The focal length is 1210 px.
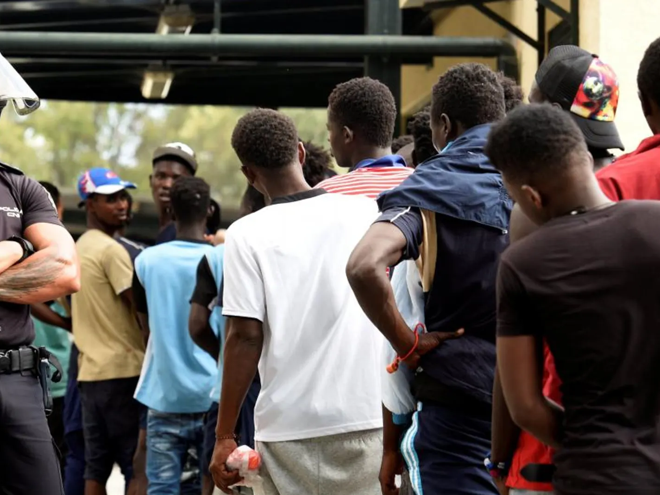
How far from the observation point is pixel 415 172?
4.03m

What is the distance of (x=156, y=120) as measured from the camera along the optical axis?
42.8 metres

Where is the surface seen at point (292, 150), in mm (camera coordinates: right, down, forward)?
(-144, -376, 4713)

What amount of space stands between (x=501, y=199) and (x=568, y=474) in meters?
1.39

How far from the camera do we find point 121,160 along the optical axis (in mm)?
41902

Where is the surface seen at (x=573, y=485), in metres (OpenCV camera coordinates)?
(0.55, 0.54, 2.78)

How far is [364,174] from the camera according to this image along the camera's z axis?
4930 millimetres

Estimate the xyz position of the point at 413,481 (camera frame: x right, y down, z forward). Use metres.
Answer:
(0.27, 0.76, 3.96)

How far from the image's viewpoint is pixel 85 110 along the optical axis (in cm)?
4093

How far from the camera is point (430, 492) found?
390cm

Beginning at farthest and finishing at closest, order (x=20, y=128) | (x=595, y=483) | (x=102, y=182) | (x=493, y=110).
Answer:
(x=20, y=128) > (x=102, y=182) > (x=493, y=110) > (x=595, y=483)

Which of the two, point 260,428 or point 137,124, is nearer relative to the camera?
point 260,428

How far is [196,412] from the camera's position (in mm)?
7161

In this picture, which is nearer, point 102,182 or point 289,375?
point 289,375

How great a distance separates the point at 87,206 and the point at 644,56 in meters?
5.70

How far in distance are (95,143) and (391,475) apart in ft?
128

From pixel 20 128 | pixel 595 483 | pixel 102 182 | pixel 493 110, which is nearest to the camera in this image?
pixel 595 483

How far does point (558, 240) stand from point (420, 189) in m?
1.19

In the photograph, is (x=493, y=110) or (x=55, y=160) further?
(x=55, y=160)

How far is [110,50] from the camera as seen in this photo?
8359 mm

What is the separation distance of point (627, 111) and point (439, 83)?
3.87m

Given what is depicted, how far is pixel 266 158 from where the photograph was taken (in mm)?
4674

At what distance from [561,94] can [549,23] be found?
18.6 ft
